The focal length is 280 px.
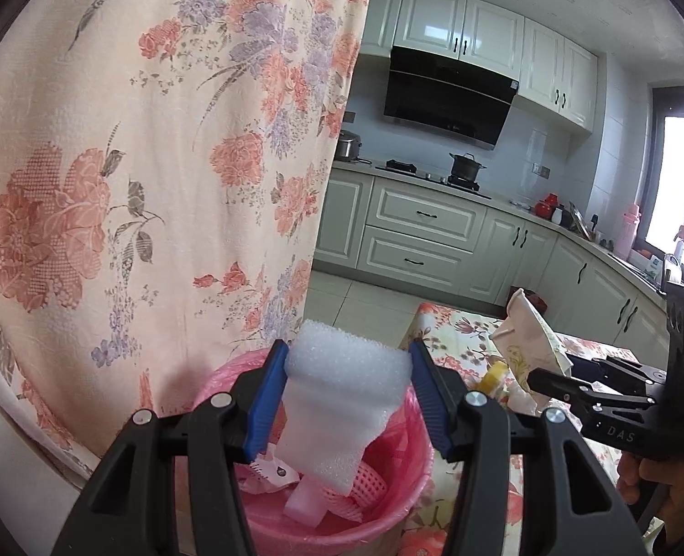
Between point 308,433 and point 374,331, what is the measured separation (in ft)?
4.646

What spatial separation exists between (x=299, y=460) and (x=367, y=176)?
169.9cm

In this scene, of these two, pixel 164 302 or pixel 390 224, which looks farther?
pixel 390 224

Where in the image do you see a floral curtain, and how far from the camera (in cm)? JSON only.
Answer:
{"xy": [145, 182], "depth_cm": 18.1}

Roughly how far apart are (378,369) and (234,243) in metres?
0.276

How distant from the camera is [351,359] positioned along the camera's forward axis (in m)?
0.119

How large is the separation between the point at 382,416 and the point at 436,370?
4.0 centimetres

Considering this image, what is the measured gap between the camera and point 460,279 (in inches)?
70.13

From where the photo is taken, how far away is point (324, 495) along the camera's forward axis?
0.256 metres

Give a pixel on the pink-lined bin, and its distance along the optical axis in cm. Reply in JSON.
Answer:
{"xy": [396, 506], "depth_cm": 17.5}

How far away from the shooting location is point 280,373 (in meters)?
0.108

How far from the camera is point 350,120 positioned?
78.71 inches

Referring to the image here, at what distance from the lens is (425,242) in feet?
5.721

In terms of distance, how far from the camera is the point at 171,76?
0.157m

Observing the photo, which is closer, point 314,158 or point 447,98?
point 314,158

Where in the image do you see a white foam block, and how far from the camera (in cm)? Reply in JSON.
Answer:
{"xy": [339, 410], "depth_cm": 12.0}

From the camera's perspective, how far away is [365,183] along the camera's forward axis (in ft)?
5.507

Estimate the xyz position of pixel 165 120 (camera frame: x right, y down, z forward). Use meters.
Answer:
(-0.149, -0.132, 0.175)

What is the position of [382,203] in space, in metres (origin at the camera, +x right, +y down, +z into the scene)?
(0.253, -0.464, 1.708)

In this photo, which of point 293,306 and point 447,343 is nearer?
point 447,343
